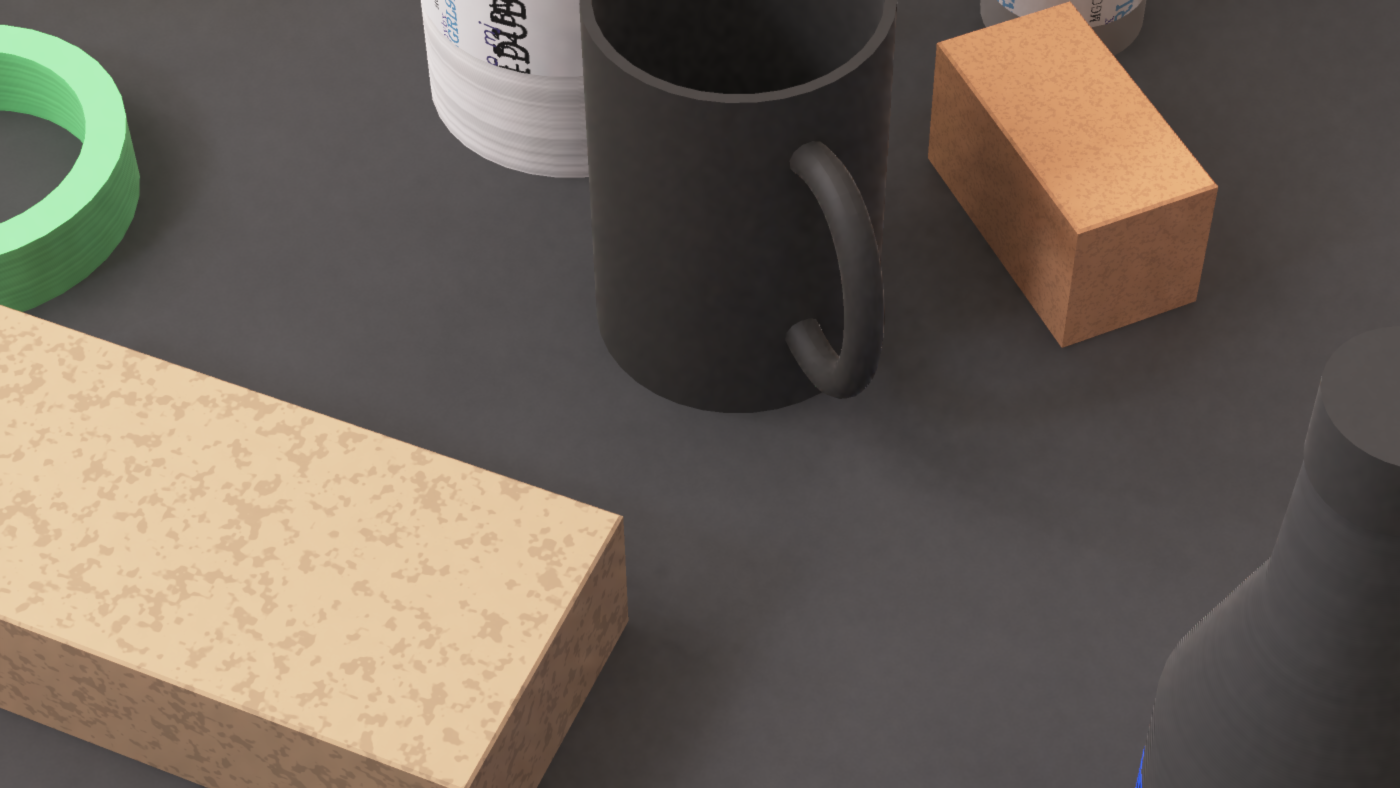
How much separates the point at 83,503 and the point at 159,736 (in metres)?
0.060

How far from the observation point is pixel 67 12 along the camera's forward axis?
83.5 centimetres

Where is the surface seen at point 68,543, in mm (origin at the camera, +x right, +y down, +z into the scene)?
(-151, 36, 645)

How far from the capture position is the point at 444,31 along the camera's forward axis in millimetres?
766

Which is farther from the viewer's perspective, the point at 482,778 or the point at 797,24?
the point at 797,24

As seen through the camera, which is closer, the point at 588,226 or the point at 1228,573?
the point at 1228,573

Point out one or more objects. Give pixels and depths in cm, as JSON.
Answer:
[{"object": "box", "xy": [1069, 173], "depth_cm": 72.0}]

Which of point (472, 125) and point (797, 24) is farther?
point (472, 125)

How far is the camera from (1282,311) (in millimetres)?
750

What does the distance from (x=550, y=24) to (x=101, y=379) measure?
160 mm

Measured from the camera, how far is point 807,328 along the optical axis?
0.704 m

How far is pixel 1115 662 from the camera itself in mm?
674

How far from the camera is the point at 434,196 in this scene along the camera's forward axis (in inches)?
30.78

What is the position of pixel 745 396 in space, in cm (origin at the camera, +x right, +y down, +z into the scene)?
(1.2, 0.1, 72.2)

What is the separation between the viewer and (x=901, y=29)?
827mm

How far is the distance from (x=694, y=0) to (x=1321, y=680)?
1.030 feet

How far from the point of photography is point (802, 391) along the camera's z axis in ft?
2.385

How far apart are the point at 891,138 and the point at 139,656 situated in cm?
28.8
